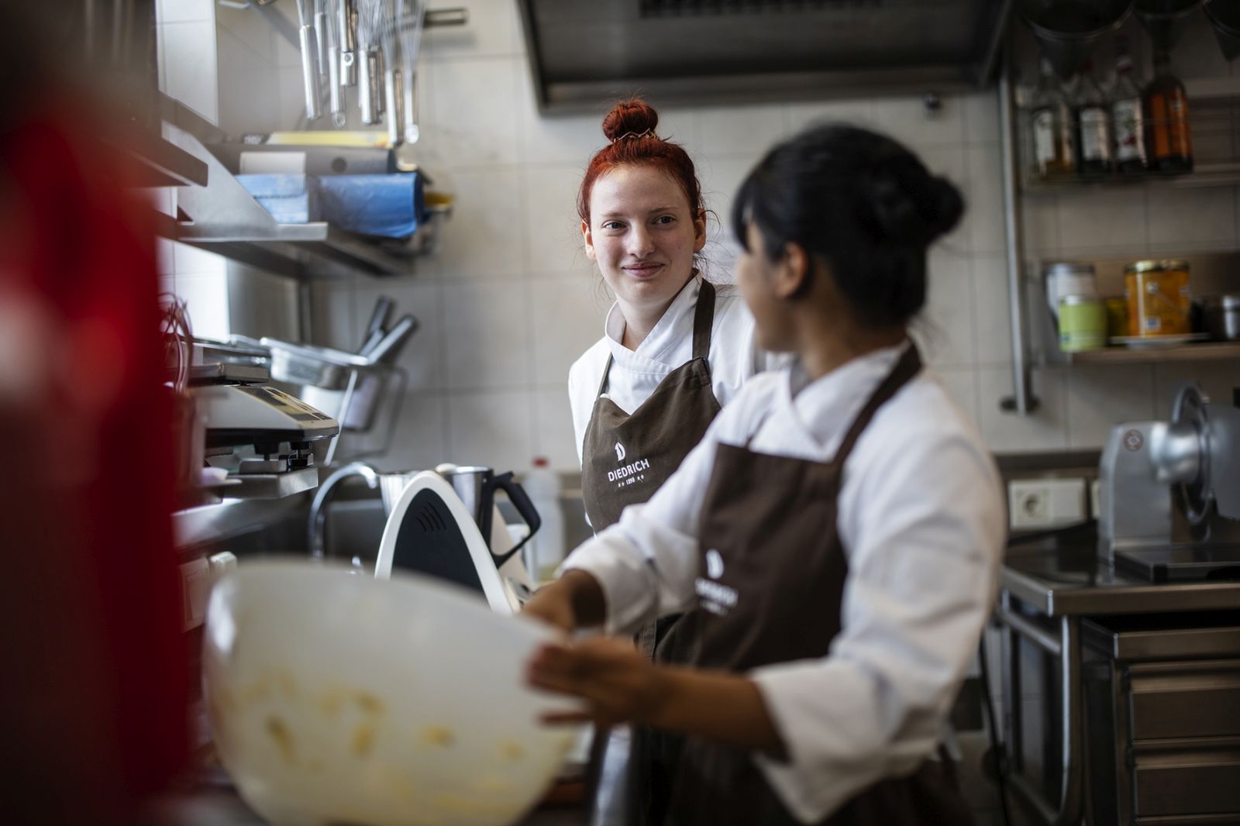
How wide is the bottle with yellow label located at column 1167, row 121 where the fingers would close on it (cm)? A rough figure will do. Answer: about 9 cm
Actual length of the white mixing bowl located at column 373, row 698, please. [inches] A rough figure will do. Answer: about 15 in
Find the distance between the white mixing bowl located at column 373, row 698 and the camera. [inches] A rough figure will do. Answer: about 55 in
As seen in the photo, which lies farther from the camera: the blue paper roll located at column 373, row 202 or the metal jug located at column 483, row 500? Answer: the blue paper roll
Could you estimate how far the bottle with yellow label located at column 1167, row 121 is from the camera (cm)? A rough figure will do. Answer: about 302 cm
